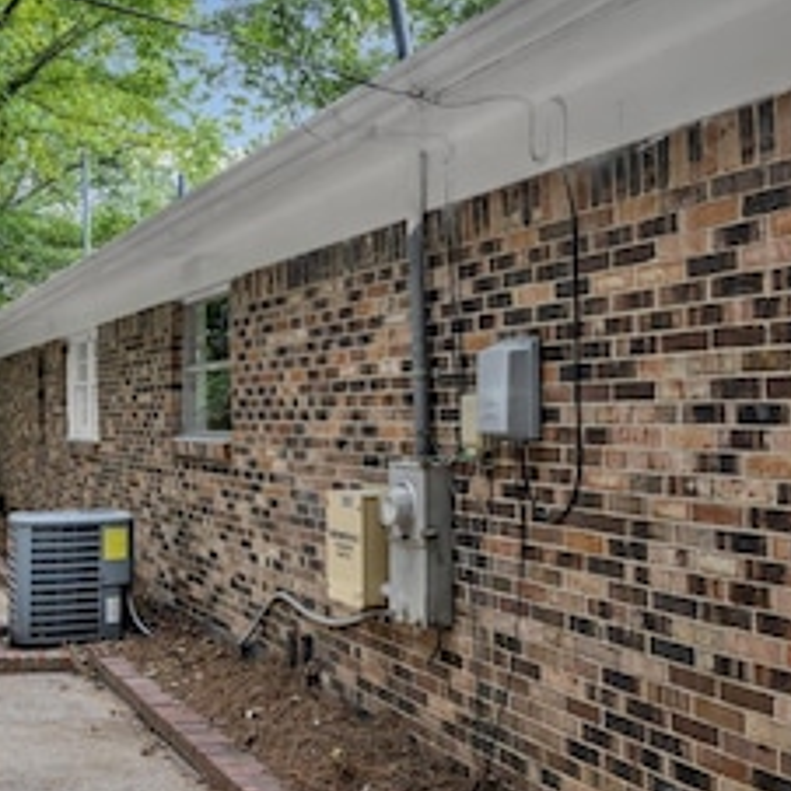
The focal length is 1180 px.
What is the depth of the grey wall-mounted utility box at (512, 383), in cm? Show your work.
Edge pixels: (513, 336), (513, 443)
Physical size ≈ 36.4 cm
Size in pixels = 443 − 336 = 107 px
Distance from the camera = focal length × physical size / size in pixels = 1180 × 36.4 / 107 = 401.4 cm
